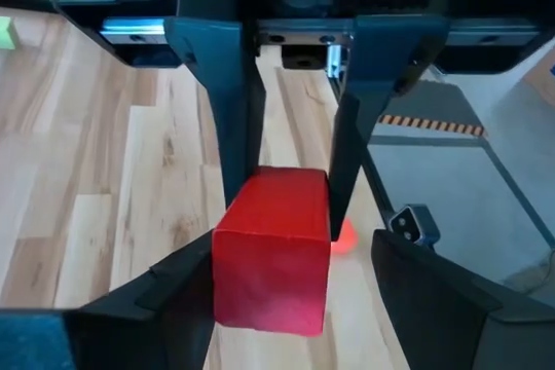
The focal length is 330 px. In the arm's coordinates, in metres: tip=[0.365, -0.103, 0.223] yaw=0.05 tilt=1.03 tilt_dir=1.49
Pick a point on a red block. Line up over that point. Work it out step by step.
Red block: pixel (271, 231)
Going straight down, the gripper lands at: (306, 246)
Offset right in the picture: about -0.015 m
Offset up in the picture: about -0.008 m, after correcting for the viewing angle (in raw pixels, the point is above the landing spot)
Picture right, in the arm's axes = (cos(yaw), sin(yaw)) = (cos(0.05), sin(0.05)) = (0.999, 0.050)
Picture up, in the arm's axes = (-sin(yaw), cos(yaw)) = (-0.050, 0.999)
Move = offset right * picture right + offset up * picture up = -0.015 * (0.999, 0.050) + (-0.008) * (-0.050, 0.999) = (-0.015, -0.009) m
New position = tip + move = (0.365, -0.103) + (-0.015, -0.009) = (0.350, -0.112) m
Distance to move = sqrt((-0.015)^2 + (-0.009)^2) = 0.017 m
Already lined up (within 0.02 m)? 0.017 < 0.02, so yes
